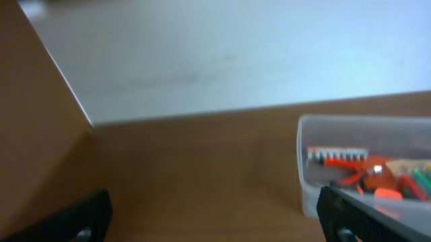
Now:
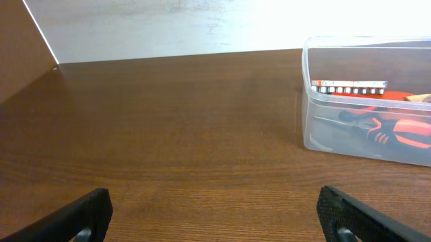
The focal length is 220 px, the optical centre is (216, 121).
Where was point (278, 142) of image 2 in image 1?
[282, 208]
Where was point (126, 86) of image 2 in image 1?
[155, 147]
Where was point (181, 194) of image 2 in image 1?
out of view
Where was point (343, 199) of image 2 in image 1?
on the gripper
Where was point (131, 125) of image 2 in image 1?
[164, 189]
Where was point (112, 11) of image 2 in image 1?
[140, 80]
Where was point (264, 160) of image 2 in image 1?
[272, 226]
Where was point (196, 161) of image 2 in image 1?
[219, 226]
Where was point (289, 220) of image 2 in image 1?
out of view
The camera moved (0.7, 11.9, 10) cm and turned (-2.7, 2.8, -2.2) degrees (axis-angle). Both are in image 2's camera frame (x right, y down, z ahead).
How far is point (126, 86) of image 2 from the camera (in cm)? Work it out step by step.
Same point in image 1: (155, 147)
Lens distortion: small
With the camera's turn undone = (155, 147) rotated by (2.7, -2.8, 2.2) degrees = (143, 134)
Shift in y = 134 - 86 = 48 px
Pixels from centre = 134 - 121 = 13 px
Depth = (focal length * move down - pixels from centre * move ahead) / shift = (220 * 11.9 - 13 * 10) / 48 = (2618 - 130) / 48 = 2488 / 48 = 51.8 cm
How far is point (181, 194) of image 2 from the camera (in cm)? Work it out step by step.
Same point in image 1: out of view, so can't triangulate
Depth by eye ~ 27.8 cm
